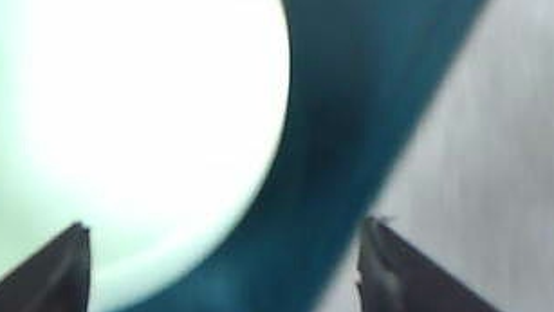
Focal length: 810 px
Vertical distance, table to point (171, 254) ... 6 cm
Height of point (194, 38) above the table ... 3 cm
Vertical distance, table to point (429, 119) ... 0 cm
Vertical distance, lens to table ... 28 cm
